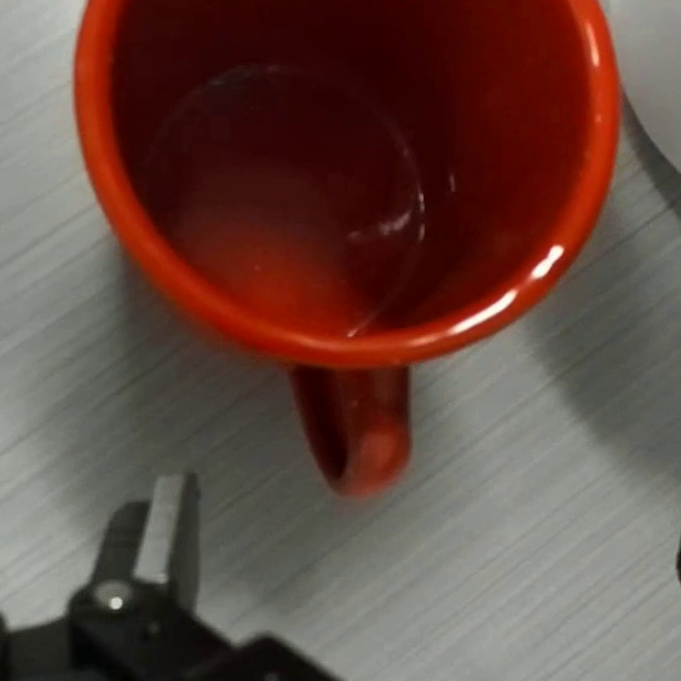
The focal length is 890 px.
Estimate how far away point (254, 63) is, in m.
0.22
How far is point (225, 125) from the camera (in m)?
0.22
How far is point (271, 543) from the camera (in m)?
0.22
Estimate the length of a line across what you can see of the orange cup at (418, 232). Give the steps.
Physical size: about 7.5 cm
Opposite edges: (116, 232), (588, 232)
Apparent size = 588 - 116 = 472 px
